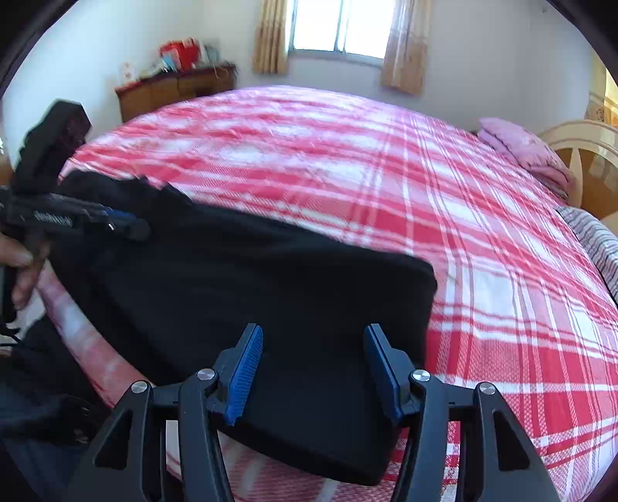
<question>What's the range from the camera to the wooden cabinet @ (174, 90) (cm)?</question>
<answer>134.8 cm</answer>
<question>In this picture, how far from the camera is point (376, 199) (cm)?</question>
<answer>25.2 cm</answer>
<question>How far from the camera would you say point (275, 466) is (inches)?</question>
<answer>3.4 in</answer>
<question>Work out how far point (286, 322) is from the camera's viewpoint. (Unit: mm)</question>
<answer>134 mm</answer>
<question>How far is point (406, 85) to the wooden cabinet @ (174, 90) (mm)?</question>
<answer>1962 mm</answer>
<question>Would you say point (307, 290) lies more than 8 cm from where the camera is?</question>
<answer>Yes</answer>
